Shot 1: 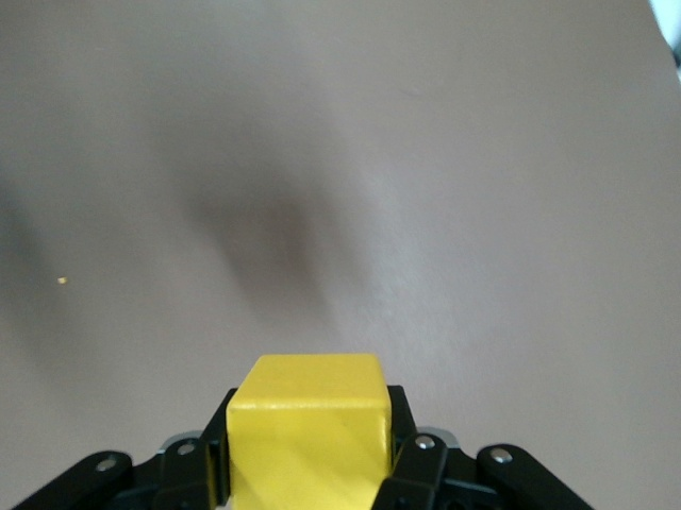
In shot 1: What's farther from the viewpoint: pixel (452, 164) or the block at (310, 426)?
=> pixel (452, 164)
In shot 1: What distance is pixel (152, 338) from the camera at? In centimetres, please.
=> 30.5
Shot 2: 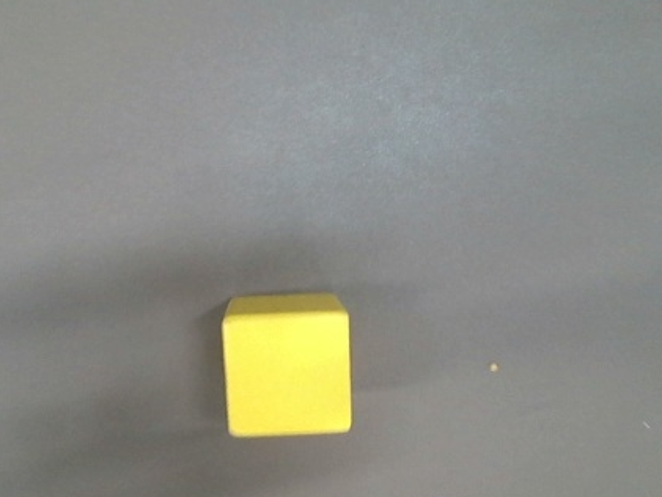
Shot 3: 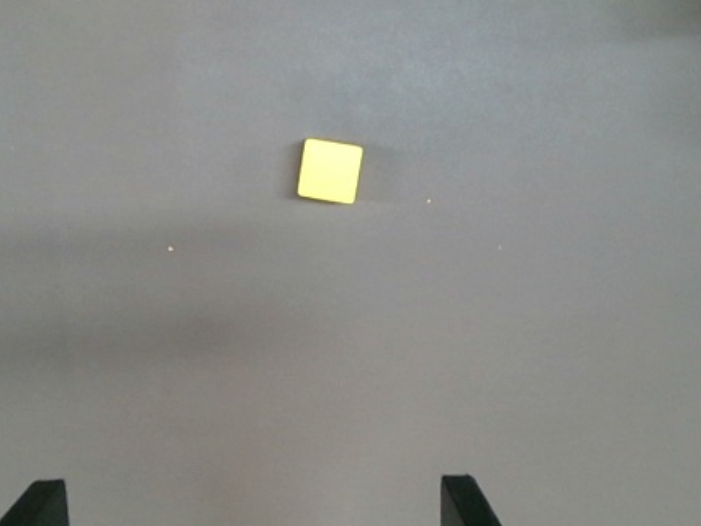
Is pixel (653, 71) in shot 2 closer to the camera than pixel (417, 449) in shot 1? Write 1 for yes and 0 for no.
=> 0
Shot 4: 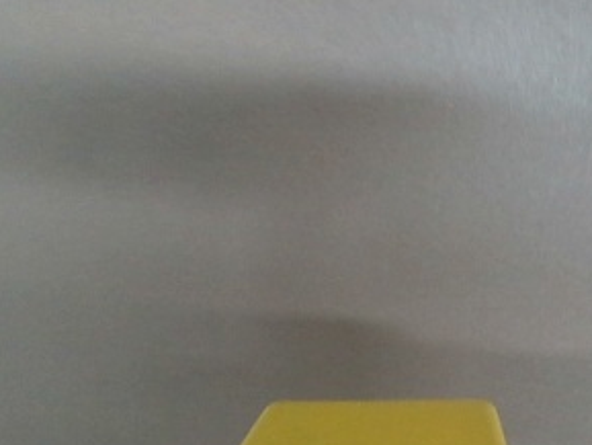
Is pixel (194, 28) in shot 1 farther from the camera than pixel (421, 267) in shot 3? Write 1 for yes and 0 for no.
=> 0
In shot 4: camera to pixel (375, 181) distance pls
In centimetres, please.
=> 22.4
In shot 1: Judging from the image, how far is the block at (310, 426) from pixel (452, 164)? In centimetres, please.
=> 22.6
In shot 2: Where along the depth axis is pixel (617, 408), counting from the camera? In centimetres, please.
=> 30.3
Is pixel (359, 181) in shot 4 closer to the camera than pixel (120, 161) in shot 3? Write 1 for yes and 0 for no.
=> 1
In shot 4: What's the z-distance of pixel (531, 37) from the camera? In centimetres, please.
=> 21.0
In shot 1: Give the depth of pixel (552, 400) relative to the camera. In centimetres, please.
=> 31.4
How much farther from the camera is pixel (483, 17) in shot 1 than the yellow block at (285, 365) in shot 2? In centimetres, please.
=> 4.6
